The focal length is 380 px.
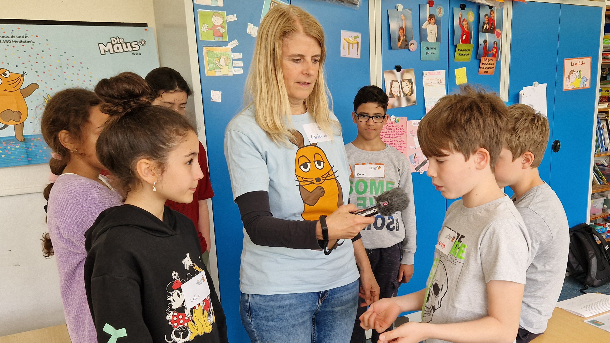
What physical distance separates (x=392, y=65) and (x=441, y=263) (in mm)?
1698

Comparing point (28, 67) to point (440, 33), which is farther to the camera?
point (440, 33)

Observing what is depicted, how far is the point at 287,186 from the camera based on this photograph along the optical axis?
1101mm

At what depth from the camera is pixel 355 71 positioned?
2.33 meters

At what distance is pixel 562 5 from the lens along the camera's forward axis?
300 cm

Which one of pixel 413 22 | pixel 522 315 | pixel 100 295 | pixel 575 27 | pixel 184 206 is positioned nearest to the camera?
pixel 100 295

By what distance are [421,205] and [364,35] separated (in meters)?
1.22

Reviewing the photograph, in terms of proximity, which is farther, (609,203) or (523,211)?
(609,203)

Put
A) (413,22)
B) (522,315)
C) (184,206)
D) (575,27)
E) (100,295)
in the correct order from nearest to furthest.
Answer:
1. (100,295)
2. (522,315)
3. (184,206)
4. (413,22)
5. (575,27)

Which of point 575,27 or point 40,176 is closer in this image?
point 40,176

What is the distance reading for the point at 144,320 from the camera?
33.5 inches

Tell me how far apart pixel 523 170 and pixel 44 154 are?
2.38 meters

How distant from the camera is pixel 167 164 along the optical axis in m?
0.95

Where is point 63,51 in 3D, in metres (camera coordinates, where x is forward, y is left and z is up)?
(2.10, 1.34, 0.67)

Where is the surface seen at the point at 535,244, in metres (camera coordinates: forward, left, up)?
(1.13, -0.69, -0.22)

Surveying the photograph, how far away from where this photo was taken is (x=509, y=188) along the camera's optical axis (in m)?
3.00

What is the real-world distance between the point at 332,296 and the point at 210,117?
1.19m

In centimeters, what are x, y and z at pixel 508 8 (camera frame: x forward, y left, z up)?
(279, -151, 121)

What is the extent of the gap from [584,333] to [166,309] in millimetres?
1354

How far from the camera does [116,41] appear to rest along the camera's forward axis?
2.22 m

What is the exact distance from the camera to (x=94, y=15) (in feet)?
7.30

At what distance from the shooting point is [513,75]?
2.92m

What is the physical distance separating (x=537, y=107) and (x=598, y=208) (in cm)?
144
